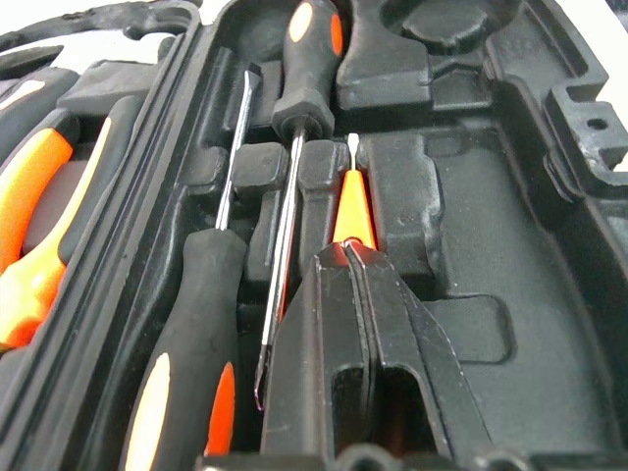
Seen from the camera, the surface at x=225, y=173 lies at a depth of 135 mm.
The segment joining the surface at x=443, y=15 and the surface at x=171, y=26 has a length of 133 mm.
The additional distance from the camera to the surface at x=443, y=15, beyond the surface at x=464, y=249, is 50 mm.
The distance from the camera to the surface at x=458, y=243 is 120 mm.
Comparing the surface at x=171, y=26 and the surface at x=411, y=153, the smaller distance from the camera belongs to the surface at x=411, y=153.
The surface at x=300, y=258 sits 112 mm from the camera.
